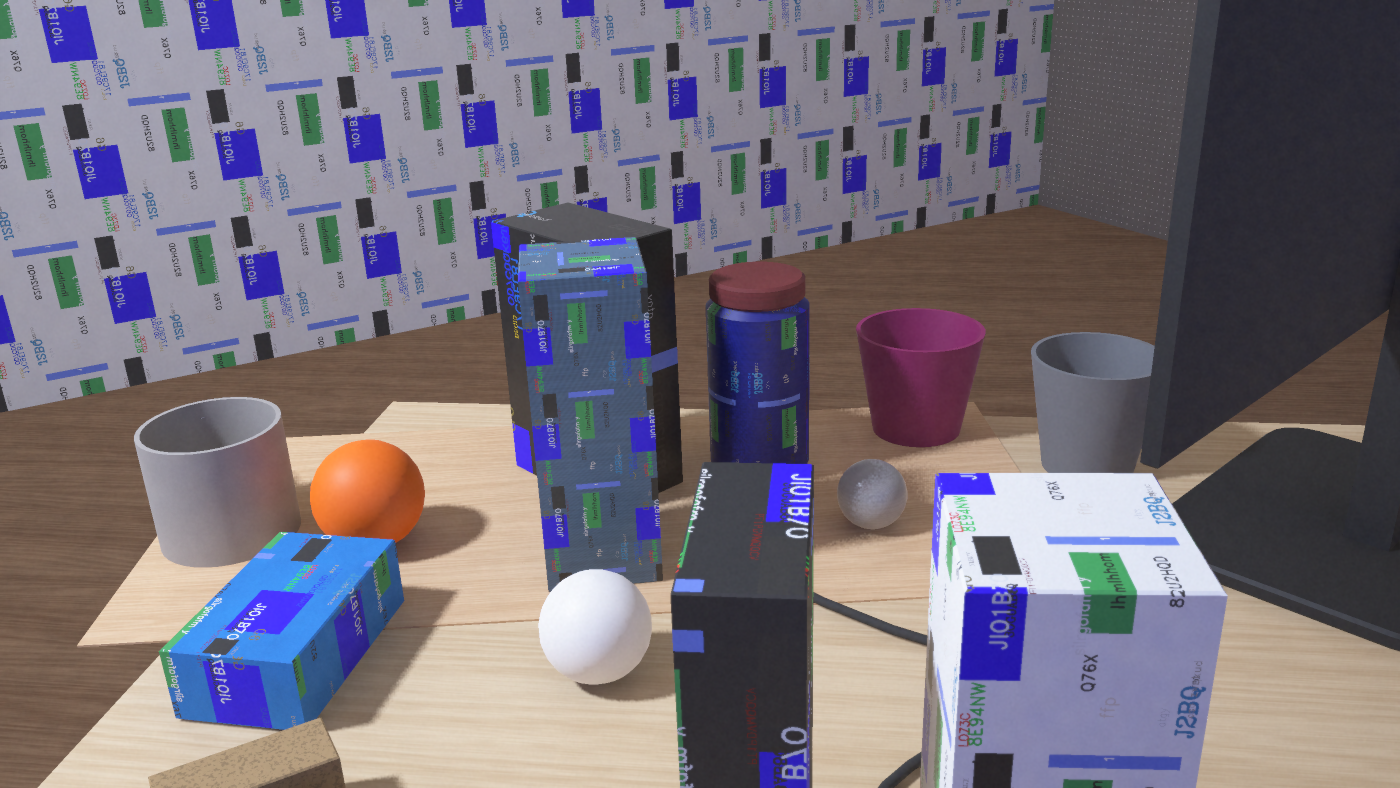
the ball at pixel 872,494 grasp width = 41 mm
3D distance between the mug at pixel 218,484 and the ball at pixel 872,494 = 385 mm
